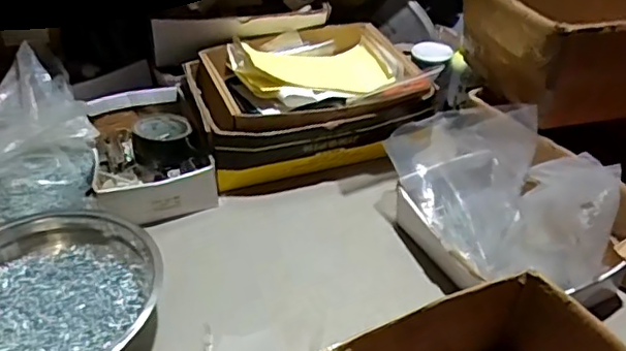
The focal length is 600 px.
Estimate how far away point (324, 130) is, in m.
0.885
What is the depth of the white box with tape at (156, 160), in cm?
90.0
